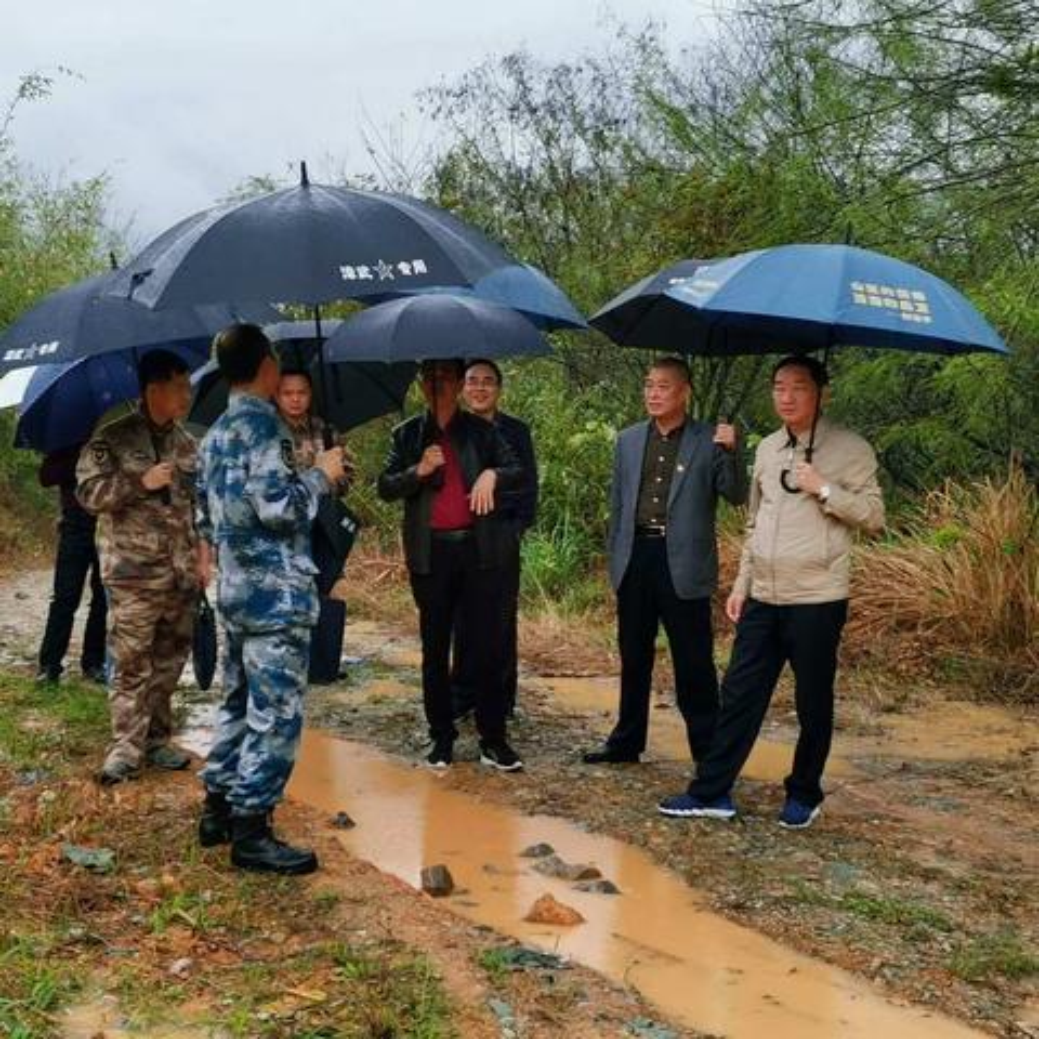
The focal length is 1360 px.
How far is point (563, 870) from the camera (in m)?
4.527
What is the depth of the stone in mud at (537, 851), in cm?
474.0
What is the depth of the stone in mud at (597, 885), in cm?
441.4
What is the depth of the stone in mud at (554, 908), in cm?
409.8
